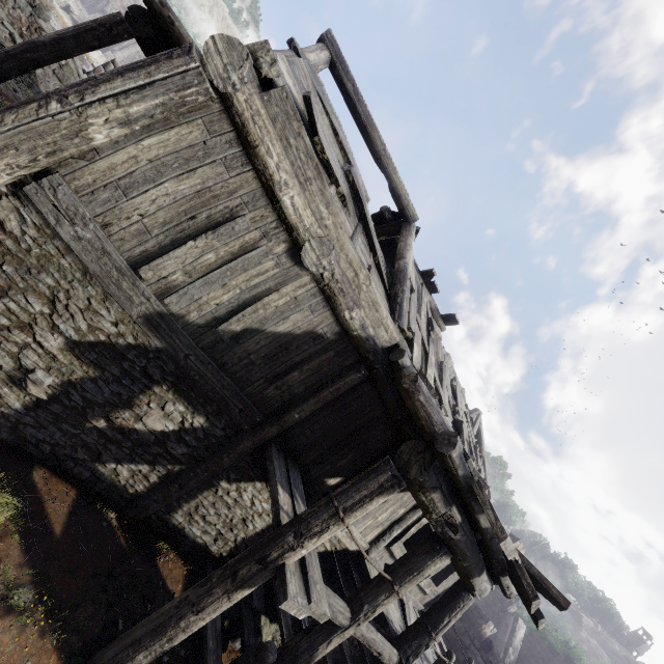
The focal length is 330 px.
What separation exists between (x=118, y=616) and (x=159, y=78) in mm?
6877

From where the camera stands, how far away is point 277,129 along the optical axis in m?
4.32

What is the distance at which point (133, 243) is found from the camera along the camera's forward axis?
4234 millimetres

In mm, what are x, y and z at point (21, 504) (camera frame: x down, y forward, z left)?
(2270, 4363, 4084)

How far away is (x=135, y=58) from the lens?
118ft

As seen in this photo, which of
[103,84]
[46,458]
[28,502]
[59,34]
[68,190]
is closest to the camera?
[103,84]

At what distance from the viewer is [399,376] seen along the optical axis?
18.7ft

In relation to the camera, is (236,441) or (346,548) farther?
(346,548)

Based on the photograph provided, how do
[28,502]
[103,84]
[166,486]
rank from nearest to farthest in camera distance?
[103,84], [28,502], [166,486]

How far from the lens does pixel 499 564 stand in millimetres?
6031

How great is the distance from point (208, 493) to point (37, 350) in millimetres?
3588

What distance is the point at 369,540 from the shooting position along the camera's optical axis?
27.1 feet

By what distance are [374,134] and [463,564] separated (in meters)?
9.81

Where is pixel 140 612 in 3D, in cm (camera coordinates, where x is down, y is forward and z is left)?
(423, 501, 289)

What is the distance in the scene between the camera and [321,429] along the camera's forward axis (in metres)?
6.43

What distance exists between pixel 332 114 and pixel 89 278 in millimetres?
4891

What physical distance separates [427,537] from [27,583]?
5.55 metres

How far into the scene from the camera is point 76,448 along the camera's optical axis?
16.3 feet

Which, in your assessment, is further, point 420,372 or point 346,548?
point 346,548

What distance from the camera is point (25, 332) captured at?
419 cm

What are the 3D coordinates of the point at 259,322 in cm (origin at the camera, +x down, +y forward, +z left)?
(-16, 522, 113)

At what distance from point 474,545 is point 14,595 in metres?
6.32

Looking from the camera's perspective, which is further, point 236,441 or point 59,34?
point 59,34
